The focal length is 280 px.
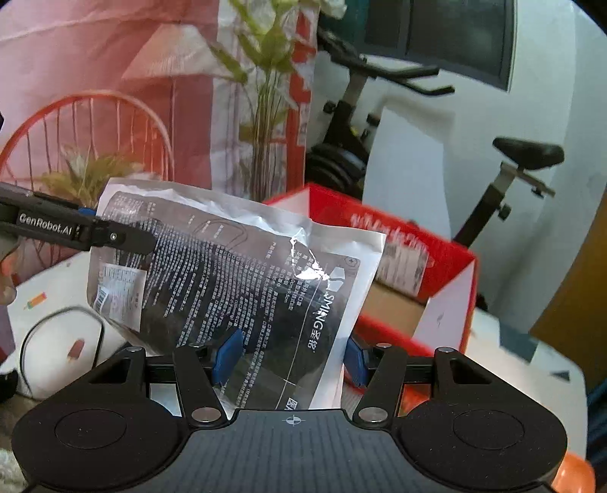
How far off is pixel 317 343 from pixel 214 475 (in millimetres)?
103

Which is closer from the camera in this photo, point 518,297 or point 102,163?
point 102,163

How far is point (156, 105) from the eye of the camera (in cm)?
46.3

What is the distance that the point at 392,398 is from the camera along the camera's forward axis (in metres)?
0.07

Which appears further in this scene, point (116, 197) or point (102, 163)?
point (102, 163)

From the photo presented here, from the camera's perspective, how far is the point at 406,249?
1.357 ft

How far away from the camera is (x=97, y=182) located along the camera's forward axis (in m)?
0.44

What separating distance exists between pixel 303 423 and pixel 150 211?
0.622ft

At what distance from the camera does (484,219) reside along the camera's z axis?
74.0 cm

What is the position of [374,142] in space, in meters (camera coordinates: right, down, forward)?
(0.274, -0.406, 0.853)

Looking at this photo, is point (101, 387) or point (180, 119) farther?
point (180, 119)

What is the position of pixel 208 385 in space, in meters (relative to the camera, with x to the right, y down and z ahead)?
(-0.024, 0.035, 0.073)

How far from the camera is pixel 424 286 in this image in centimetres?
41.9

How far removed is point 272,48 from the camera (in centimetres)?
60.0

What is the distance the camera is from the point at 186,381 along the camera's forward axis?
7.4 cm

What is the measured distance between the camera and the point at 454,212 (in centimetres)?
102.5

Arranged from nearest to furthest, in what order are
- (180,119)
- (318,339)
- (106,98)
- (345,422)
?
(345,422), (318,339), (106,98), (180,119)

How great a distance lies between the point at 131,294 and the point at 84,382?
0.483 ft

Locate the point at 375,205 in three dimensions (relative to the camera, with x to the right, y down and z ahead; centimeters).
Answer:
(27.2, -19.0, 87.6)

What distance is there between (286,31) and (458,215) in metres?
0.94

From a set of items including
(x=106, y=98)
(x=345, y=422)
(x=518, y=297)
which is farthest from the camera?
(x=518, y=297)

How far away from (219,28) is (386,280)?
64.6 centimetres

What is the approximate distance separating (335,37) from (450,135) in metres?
0.59
